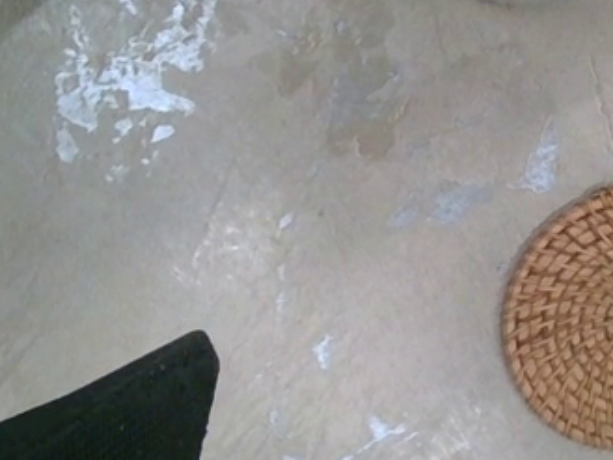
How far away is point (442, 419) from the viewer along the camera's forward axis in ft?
1.02

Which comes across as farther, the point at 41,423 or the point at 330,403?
the point at 330,403

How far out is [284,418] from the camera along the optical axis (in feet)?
1.04

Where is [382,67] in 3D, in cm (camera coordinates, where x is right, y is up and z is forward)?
(2.8, 5.8, 28.9)

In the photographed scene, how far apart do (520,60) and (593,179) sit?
0.05 m

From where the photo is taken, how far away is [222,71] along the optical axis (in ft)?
0.97

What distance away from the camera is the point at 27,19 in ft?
0.97

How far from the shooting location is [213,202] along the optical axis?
0.995 ft

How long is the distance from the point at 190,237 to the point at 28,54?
3.22 inches

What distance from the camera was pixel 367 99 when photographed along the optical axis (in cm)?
29.2

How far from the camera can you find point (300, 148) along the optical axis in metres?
0.30

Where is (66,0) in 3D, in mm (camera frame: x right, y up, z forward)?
(-79, 78, 295)

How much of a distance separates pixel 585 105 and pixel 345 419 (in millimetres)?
151

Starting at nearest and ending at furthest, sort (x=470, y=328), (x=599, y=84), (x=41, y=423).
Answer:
1. (x=41, y=423)
2. (x=599, y=84)
3. (x=470, y=328)

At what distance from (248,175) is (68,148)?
6.2 cm

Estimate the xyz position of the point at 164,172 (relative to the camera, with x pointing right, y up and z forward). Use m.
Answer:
(-0.048, 0.021, 0.303)

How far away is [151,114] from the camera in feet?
0.98

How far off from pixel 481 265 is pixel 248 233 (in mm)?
87

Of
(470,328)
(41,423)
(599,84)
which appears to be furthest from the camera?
(470,328)

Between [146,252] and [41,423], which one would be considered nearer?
[41,423]

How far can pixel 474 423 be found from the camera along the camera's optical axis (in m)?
0.31

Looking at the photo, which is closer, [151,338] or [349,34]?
[349,34]

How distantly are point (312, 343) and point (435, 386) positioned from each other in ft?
0.16
